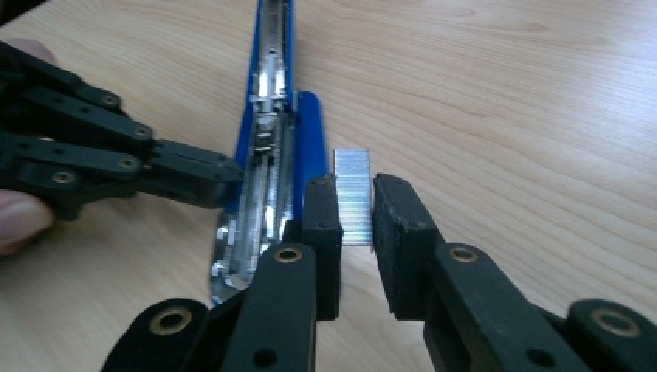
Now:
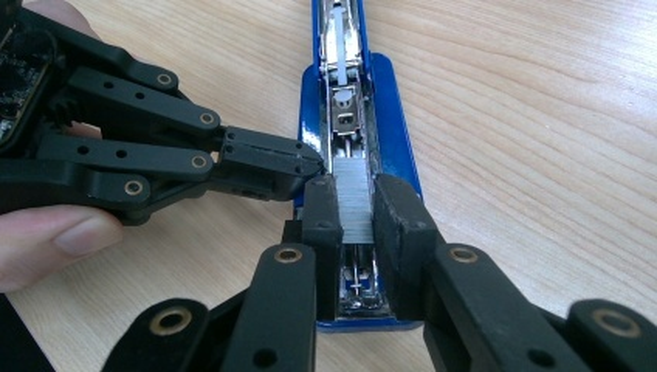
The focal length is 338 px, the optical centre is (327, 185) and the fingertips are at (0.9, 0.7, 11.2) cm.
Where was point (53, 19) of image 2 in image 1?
[19, 48]
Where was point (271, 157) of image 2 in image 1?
[195, 164]
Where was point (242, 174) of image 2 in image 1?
[169, 178]
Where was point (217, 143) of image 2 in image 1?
[149, 152]
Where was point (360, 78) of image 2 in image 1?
[283, 108]
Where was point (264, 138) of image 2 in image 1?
[190, 150]
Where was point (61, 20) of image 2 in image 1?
[26, 50]
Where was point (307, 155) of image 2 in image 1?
[228, 166]
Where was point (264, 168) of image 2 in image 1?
[187, 173]
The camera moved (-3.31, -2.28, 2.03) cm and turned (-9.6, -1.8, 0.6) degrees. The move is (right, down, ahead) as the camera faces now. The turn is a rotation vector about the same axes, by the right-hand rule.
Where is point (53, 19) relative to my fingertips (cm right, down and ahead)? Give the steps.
In image 1: (19, 48)
Lens distortion: small
Corrected for the turn = (19, 48) rotated by (9.6, 1.8, -0.6) degrees = (11, -15)
Parallax in x = 11 - 53 = -42 px
Pixels from centre = 11 - 327 = -316 px
Depth = (focal length * move right - pixels from centre * move ahead) / parallax = (338 * (-3.31) - (-316) * 2.03) / (-42) = (-1118.78 - (-641.48)) / (-42) = -477.3 / (-42) = 11.4 cm
Right of the camera = (x - centre x) * depth / focal length = (53 - 327) * 11.4 / 338 = -9.2 cm
Down from the camera = (y - centre y) * depth / focal length = (19 - 185) * 11.4 / 338 = -5.6 cm
From the fingertips = (right, down, depth) - fingertips = (-9.2, -5.6, 11.4) - (0.9, 0.7, 11.2) = (-10.1, -6.3, 0.2) cm
Between the fingers? no
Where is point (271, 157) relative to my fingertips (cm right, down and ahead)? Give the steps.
In image 1: (195, 164)
Lens distortion: small
Corrected for the turn = (195, 164) rotated by (9.6, 1.8, -0.6) degrees = (204, 108)
Parallax in x = 204 - 271 = -67 px
Pixels from centre = 204 - 327 = -123 px
Depth = (focal length * move right - pixels from centre * move ahead) / parallax = (338 * (-3.31) - (-123) * 2.03) / (-67) = (-1118.78 - (-249.69)) / (-67) = -869.09 / (-67) = 13.0 cm
Right of the camera = (x - centre x) * depth / focal length = (271 - 327) * 13.0 / 338 = -2.2 cm
Down from the camera = (y - centre y) * depth / focal length = (157 - 185) * 13.0 / 338 = -1.1 cm
From the fingertips = (right, down, depth) - fingertips = (-2.2, -1.1, 13.0) - (0.9, 0.7, 11.2) = (-3.1, -1.8, 1.8) cm
Between the fingers? no
